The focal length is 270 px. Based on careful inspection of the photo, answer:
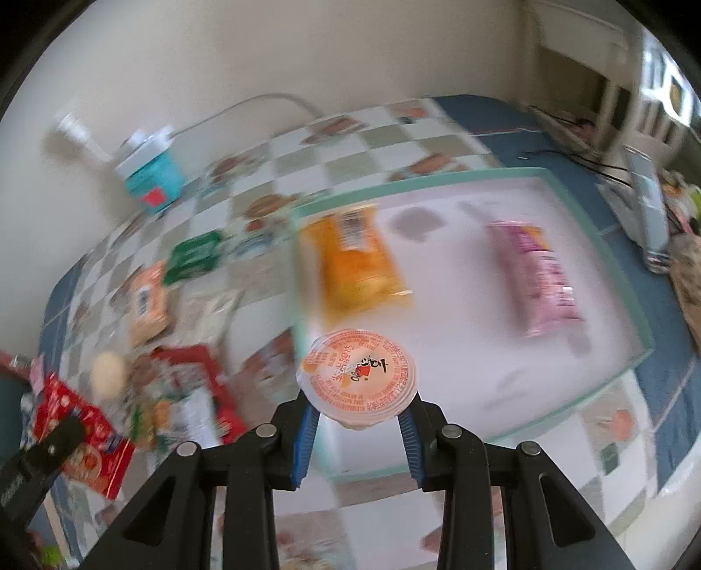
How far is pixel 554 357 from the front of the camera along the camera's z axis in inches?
6.77

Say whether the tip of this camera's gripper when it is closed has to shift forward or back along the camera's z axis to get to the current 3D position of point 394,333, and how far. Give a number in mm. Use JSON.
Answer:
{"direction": "forward", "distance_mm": 75}

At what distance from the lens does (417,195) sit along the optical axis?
0.828 ft

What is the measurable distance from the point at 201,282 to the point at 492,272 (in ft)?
0.973

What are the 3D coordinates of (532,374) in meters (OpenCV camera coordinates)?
(0.136, 0.050, 0.171)

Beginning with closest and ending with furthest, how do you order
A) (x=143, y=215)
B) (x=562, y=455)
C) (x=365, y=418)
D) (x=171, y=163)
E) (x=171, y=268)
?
1. (x=365, y=418)
2. (x=562, y=455)
3. (x=171, y=268)
4. (x=171, y=163)
5. (x=143, y=215)

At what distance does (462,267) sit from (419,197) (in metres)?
0.089

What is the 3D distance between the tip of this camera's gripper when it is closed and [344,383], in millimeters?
36

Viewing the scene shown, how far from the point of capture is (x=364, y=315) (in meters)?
0.214

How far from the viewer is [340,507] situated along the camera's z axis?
154 mm

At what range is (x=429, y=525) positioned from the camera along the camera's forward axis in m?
0.138

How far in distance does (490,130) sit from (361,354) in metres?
0.422

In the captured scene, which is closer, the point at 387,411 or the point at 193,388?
the point at 387,411

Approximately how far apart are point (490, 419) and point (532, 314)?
8.0 cm

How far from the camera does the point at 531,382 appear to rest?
169 mm

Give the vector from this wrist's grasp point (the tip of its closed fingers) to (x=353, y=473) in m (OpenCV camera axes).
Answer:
(-0.002, 0.079, 0.035)

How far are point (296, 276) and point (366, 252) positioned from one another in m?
0.062

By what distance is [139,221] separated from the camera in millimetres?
372

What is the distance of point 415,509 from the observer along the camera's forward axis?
0.146 metres

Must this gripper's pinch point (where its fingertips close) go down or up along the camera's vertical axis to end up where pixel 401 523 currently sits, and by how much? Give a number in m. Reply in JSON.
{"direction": "down", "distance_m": 0.113}

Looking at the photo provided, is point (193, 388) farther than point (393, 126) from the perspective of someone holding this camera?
No

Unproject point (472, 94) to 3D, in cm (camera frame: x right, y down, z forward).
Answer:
(24.3, -44.6, 38.9)

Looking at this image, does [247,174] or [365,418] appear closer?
[365,418]

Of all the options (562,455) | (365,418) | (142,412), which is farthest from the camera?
(142,412)

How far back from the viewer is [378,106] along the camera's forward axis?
366mm

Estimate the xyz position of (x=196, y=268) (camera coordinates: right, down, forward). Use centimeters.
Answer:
(-17.5, -4.5, 25.7)

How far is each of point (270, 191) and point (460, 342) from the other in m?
0.284
